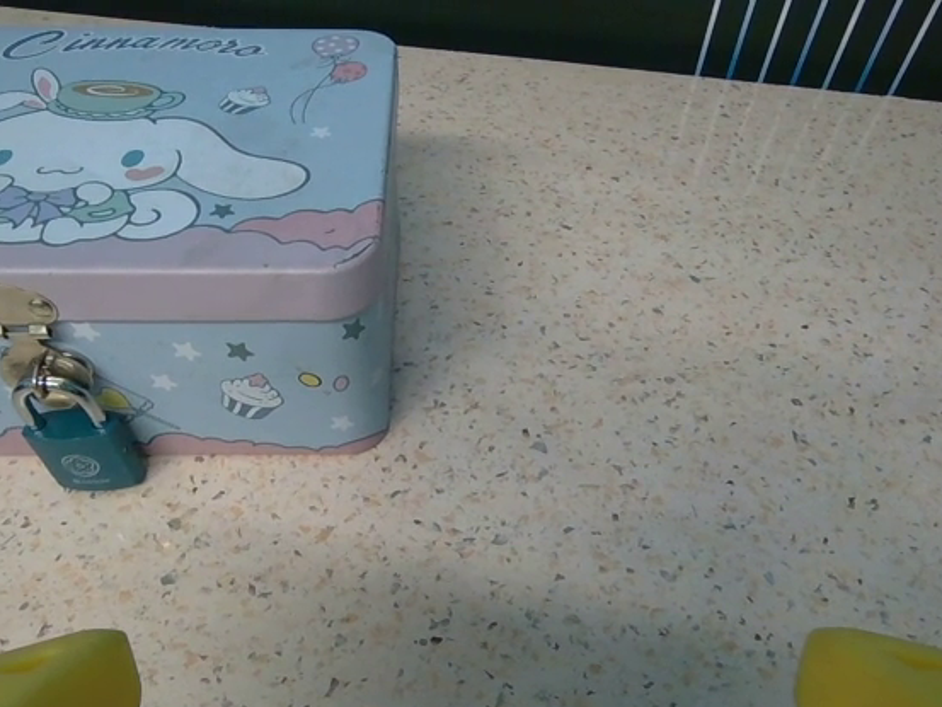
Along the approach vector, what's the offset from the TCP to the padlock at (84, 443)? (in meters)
Approximately 0.089 m.
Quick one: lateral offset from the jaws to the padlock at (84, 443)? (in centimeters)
10.3 cm to the left, more or less.
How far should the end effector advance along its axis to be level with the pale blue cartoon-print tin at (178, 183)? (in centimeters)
Around 10.7 cm to go.
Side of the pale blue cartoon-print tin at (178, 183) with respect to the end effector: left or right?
Left for the pale blue cartoon-print tin at (178, 183).
